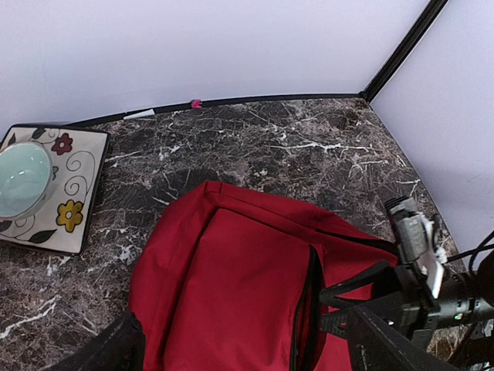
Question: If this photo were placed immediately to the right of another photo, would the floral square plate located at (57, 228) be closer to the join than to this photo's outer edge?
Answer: yes

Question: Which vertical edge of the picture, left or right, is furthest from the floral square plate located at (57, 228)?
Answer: right

